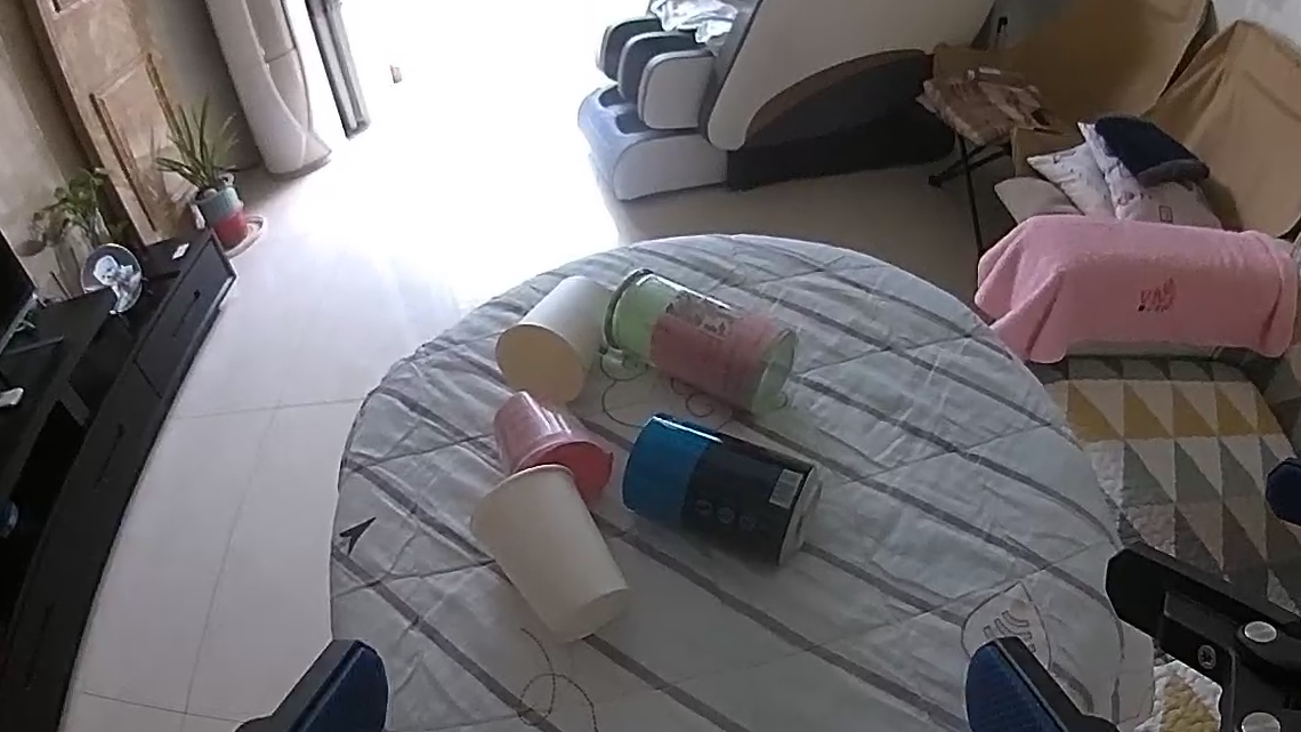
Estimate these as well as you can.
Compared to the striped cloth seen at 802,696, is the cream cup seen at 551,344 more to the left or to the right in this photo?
Left.
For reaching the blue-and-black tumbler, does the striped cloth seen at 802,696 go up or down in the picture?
Up.
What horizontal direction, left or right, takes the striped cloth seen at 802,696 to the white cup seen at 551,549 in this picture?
Left.
